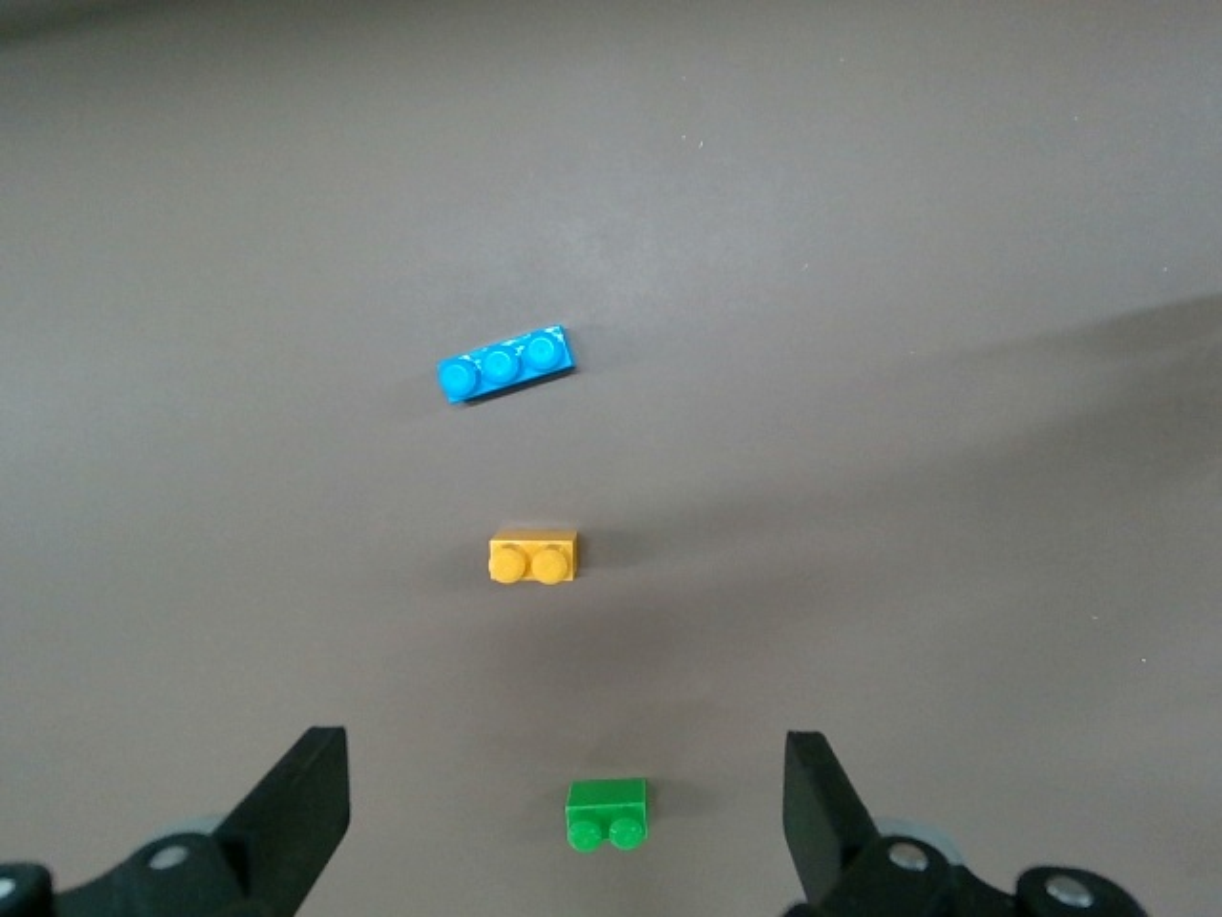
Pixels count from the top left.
[request] If you measured the yellow block with a tape, what would you get along its longest side?
[reply] roughly 6.3 centimeters
[request] What's the distance from my viewpoint to the yellow block?
[reply] roughly 54.4 centimeters
